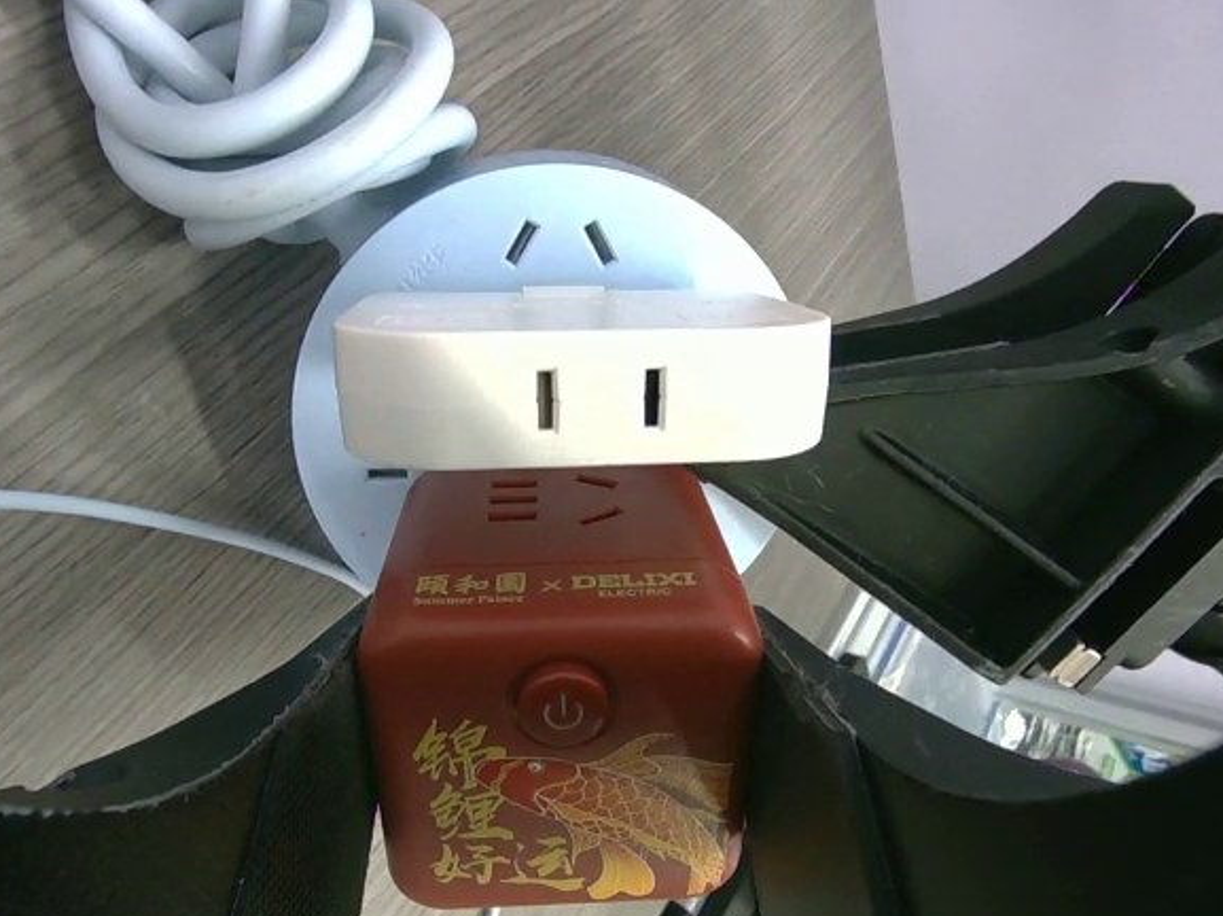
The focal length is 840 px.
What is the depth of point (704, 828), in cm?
12.1
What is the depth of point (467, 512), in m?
0.136
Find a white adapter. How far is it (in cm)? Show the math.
Pixel: (535, 378)
Edge pixels: (338, 383), (827, 369)
Apparent size = √((827 - 338)² + (383 - 369)²) = 489 px
Real size ≈ 6.6 cm
Depth = focal length × real size / apparent size = 840 × 6.6 / 489 = 11.3 cm
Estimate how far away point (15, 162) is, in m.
0.133
